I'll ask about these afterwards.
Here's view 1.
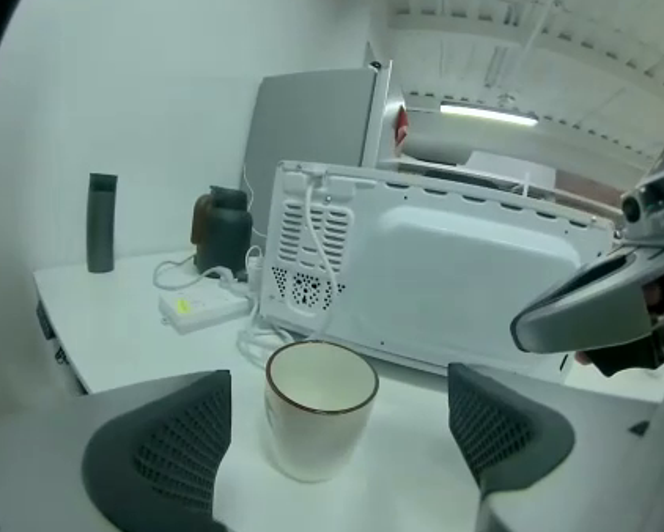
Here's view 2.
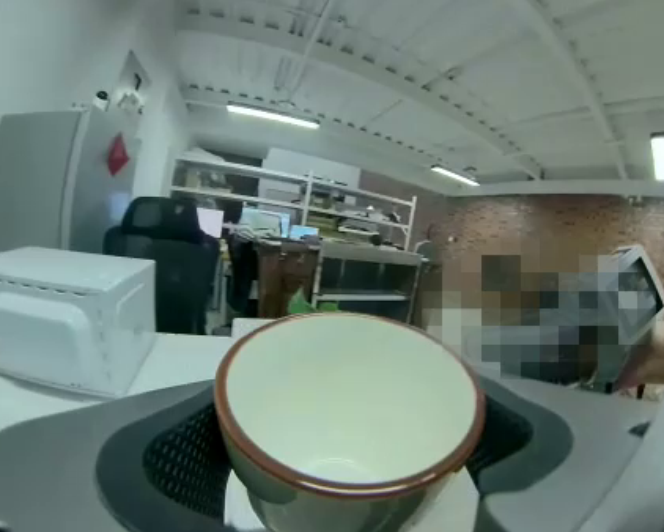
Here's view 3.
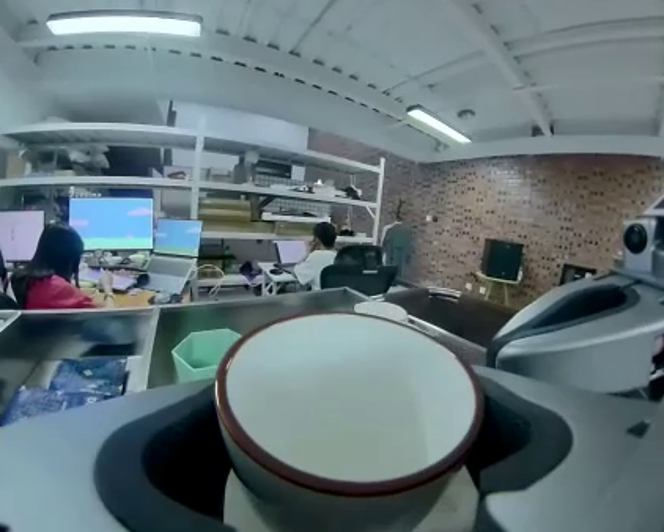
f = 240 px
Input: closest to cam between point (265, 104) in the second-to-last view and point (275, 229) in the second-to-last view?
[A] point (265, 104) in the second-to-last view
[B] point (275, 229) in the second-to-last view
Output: [B] point (275, 229) in the second-to-last view
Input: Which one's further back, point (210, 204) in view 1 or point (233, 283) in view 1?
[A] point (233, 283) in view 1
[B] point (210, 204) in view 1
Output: [B] point (210, 204) in view 1
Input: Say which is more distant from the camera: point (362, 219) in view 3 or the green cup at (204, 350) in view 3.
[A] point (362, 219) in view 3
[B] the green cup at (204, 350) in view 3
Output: [A] point (362, 219) in view 3
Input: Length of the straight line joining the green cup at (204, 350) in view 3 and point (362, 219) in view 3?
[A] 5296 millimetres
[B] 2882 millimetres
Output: [A] 5296 millimetres
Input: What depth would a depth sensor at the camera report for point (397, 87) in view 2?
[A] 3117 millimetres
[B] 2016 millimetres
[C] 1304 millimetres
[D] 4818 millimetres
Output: [B] 2016 millimetres
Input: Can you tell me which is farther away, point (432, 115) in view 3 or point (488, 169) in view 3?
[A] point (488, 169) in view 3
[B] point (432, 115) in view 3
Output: [A] point (488, 169) in view 3
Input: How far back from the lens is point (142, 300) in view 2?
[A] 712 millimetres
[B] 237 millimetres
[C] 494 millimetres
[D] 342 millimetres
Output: [C] 494 millimetres
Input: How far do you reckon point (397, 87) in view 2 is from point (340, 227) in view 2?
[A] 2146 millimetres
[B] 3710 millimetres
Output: [A] 2146 millimetres
